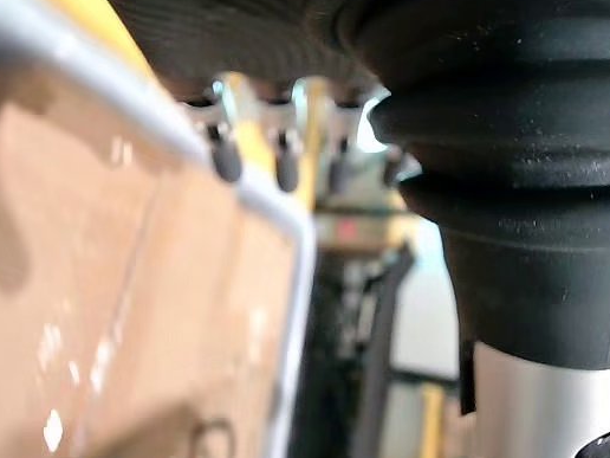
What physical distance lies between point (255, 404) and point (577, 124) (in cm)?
33.4

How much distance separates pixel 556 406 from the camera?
0.07m

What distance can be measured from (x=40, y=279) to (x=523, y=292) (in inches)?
6.48

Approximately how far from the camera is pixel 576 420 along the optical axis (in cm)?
6.4

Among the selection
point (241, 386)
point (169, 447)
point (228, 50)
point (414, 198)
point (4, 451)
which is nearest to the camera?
point (414, 198)

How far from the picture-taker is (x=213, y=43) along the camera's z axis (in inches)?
3.71

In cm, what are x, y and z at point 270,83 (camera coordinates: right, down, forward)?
(-1.1, -4.4, 11.3)

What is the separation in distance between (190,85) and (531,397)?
0.12 metres

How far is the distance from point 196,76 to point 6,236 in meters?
0.09

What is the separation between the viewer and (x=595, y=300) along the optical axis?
0.06 metres

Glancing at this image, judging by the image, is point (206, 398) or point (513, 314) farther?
point (206, 398)

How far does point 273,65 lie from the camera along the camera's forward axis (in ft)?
0.34

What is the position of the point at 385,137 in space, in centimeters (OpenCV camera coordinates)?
(1.6, -1.7, 7.2)

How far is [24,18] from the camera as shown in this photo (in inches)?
6.13

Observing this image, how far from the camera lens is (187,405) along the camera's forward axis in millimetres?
233

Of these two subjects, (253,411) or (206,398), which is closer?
(206,398)

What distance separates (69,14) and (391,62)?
0.581ft

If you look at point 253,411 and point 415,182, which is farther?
point 253,411

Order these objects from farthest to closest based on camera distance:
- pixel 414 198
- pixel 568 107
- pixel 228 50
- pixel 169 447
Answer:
pixel 169 447
pixel 228 50
pixel 414 198
pixel 568 107

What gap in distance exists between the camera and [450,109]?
0.06 m

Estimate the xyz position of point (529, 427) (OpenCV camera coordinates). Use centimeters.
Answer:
(4.4, 3.9, 6.8)

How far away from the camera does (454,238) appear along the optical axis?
6.7 cm
